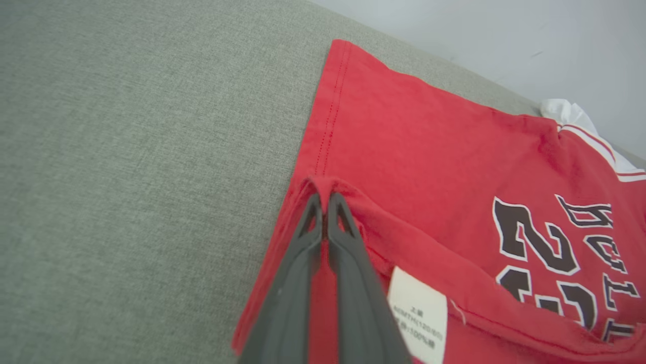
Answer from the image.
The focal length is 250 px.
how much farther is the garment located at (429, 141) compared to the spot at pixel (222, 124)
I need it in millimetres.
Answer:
38 mm.
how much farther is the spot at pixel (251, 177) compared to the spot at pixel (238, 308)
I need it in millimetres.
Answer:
26 mm.
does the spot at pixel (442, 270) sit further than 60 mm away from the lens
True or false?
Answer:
True.
